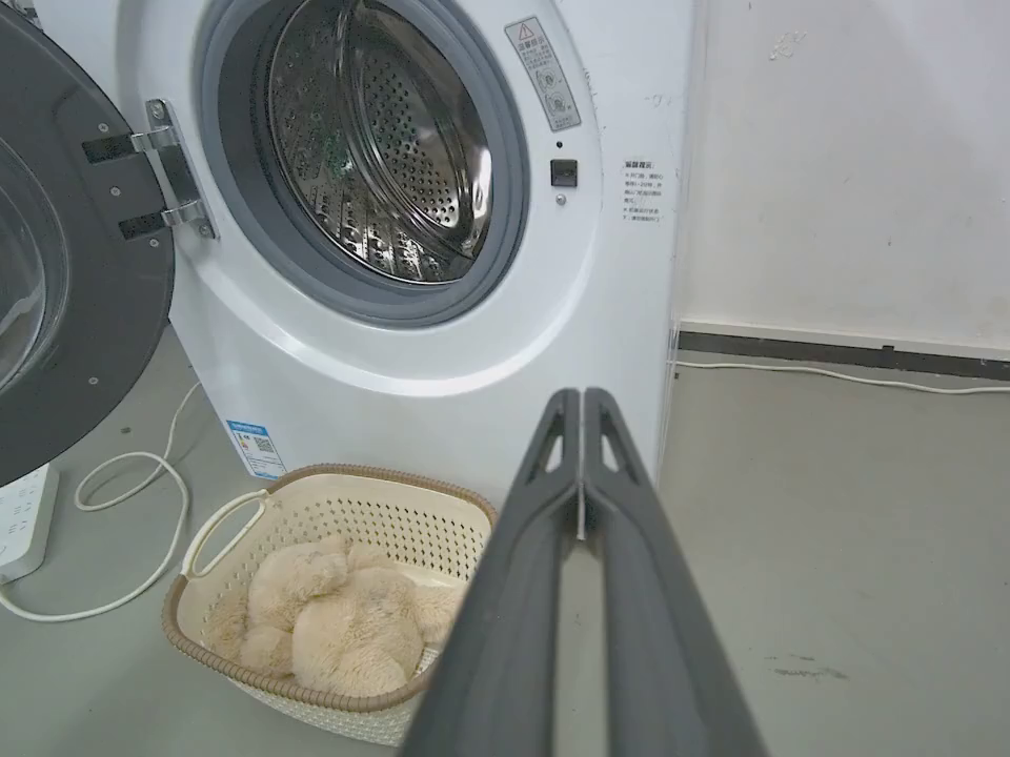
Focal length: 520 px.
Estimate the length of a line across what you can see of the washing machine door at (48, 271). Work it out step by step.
Physical size ≈ 39.6 cm
Edge pixels: (48, 38), (48, 462)
Apparent size = 462 − 38 = 424 px
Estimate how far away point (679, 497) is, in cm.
77.5
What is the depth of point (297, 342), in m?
0.618
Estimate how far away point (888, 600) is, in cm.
62.0
